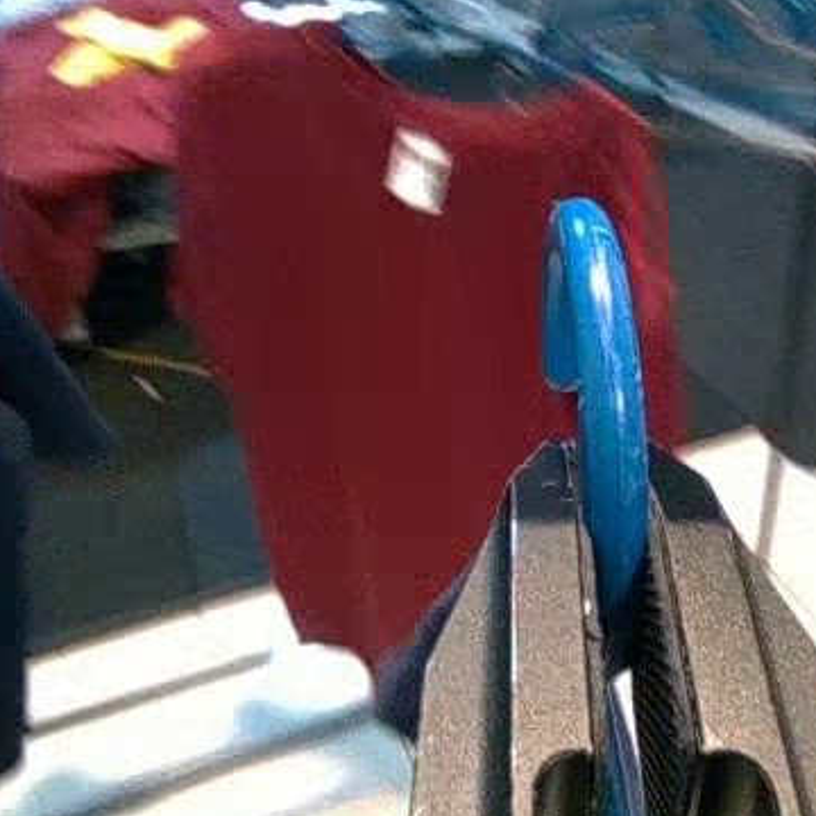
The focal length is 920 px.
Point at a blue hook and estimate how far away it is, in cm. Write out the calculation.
Pixel: (592, 345)
Opposite edges: (568, 199), (625, 596)
Size in the image = sqrt((625 - 568)^2 + (596 - 199)^2) = 401 px
True size: about 4.1 cm
Distance from the camera = focal length * true size / size in the image = 920 * 4.1 / 401 = 9.4 cm
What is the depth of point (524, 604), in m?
0.075
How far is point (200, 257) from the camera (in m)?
0.708
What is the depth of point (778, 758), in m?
0.066
